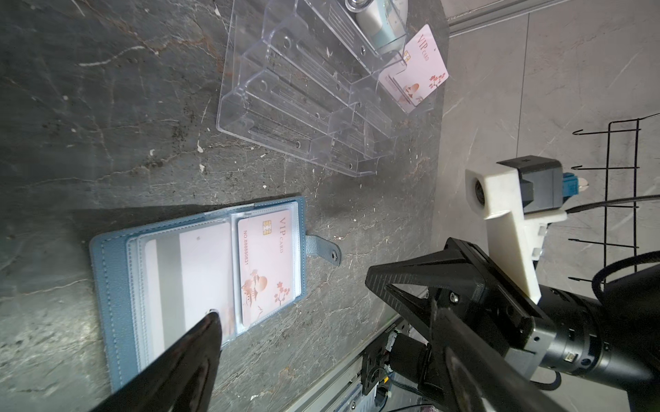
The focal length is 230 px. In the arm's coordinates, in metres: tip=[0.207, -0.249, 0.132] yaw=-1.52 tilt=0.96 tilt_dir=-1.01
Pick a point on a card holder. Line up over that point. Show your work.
Card holder: at (223, 261)
Where the gripper would land: (203, 267)
Error right in the image ≈ 0.015 m
Error up in the image ≈ 0.000 m
Image right, in the arm's axes = (cos(yaw), sin(yaw)) = (cos(-1.52), sin(-1.52)) = (0.051, -0.999)
Image up, in the arm's axes = (-sin(yaw), cos(yaw)) = (0.999, 0.051)
Move = error right × image right + error up × image up = 0.015 × (0.051, -0.999) + 0.000 × (0.999, 0.051) = (0.001, -0.015) m
New position = tip + move = (0.207, -0.249) + (0.001, -0.015) = (0.208, -0.264) m
Distance to move = √(0.001² + (-0.015)²) = 0.015 m
Lined up to begin with (within 0.02 m)? 0.015 < 0.02, so yes
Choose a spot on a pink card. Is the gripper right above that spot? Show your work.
Pink card: at (264, 230)
Where the gripper would land: (203, 267)
Error right in the image ≈ 0.053 m
Error up in the image ≈ 0.016 m
Image right, in the arm's axes = (cos(yaw), sin(yaw)) = (cos(-1.52), sin(-1.52)) = (0.051, -0.999)
Image up, in the arm's axes = (-sin(yaw), cos(yaw)) = (0.999, 0.051)
Move = error right × image right + error up × image up = 0.053 × (0.051, -0.999) + 0.016 × (0.999, 0.051) = (0.019, -0.052) m
New position = tip + move = (0.207, -0.249) + (0.019, -0.052) = (0.226, -0.301) m
Distance to move = √(0.019² + (-0.052)²) = 0.055 m
Lined up (within 0.02 m)? 0.055 ≥ 0.02, so no
